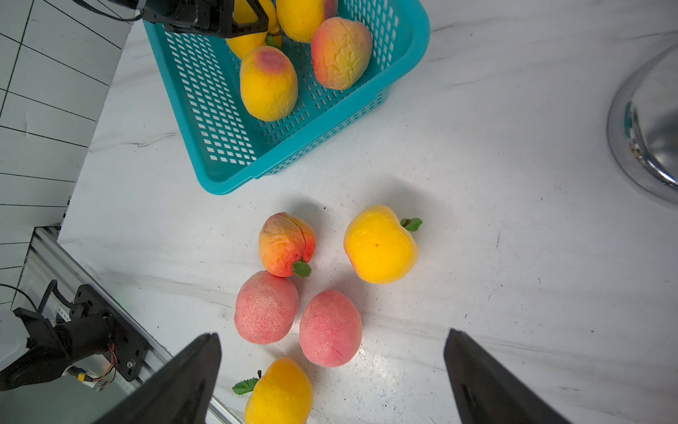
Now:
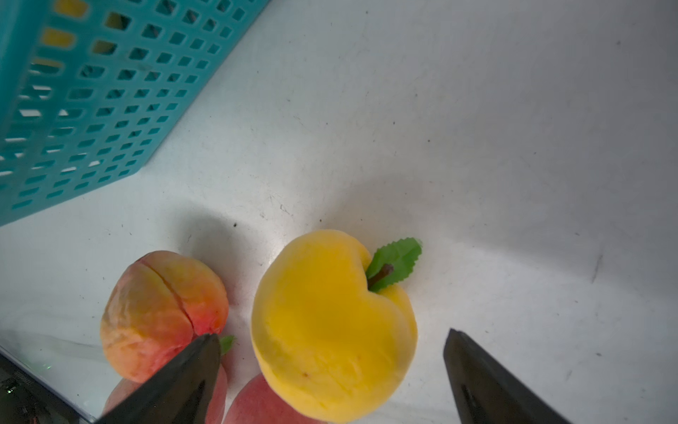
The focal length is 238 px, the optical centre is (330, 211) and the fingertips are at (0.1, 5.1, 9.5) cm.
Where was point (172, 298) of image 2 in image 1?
[299, 230]
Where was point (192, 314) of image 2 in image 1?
[307, 240]
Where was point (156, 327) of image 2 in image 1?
[294, 239]
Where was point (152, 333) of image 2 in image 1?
[292, 240]
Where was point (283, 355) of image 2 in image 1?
[367, 237]
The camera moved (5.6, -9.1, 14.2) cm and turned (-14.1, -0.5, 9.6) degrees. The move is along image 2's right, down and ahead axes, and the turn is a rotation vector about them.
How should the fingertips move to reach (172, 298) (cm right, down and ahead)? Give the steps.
Same point in image 1: (299, 230)
Lens distortion: small
Corrected for the turn = (299, 230) rotated by (14.1, 0.5, -9.6) degrees = (300, 176)
Disparity in x = 300 - 172 = 128 px
Pixels from centre = 300 - 330 = -30 px
Depth = (focal length * move right - pixels from centre * move ahead) / disparity = (238 * 5.6 - (-30) * 14.2) / 128 = (1332.8 - (-426)) / 128 = 1758.8 / 128 = 13.7 cm
Right of the camera ≈ -9.1 cm
Down from the camera ≈ 4.7 cm
Offset = (right, down, depth) - fingertips = (-9.1, 4.7, 13.7) - (0.1, 5.1, 9.5) = (-9.2, -0.4, 4.2) cm
If I closed now, would that point be between the fingertips? no
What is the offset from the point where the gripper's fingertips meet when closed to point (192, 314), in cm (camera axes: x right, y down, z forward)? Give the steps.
Same point in image 1: (307, 240)
Lens distortion: small
Corrected for the turn = (307, 240) rotated by (14.1, 0.5, -9.6) degrees = (309, 185)
Disparity in y = 185 - 314 = -129 px
Pixels from centre = 185 - 211 = -26 px
Depth = (focal length * move down - pixels from centre * move ahead) / disparity = (238 * (-9.1) - (-26) * 14.2) / (-129) = (-2165.8 - (-369.2)) / (-129) = -1796.6 / (-129) = 13.9 cm
Right of the camera ≈ -8.0 cm
Down from the camera ≈ 5.6 cm
Offset = (right, down, depth) - fingertips = (-8.0, 5.6, 13.9) - (0.1, 5.1, 9.5) = (-8.1, 0.5, 4.4) cm
If I closed now, would that point be between the fingertips? no
